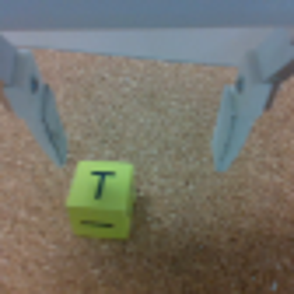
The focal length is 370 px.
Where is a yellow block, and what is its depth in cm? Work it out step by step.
Position in the image: (106, 197)
Endpoints: (101, 162), (101, 236)
Size in the image = 236 - 162 = 74 px
Physical size: about 4.5 cm
Depth = focal length * physical size / size in the image = 370 * 4.5 / 74 = 22.5 cm
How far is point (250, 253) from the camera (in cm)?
22.5
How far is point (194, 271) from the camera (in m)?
0.218
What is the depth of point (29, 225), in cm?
23.8
